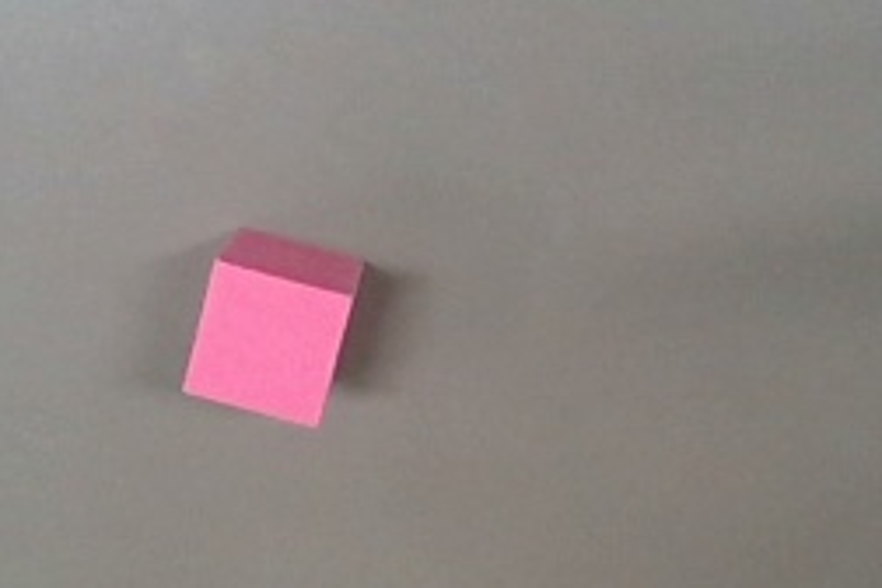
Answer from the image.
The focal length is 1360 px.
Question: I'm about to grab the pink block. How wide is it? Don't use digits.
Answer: six centimetres

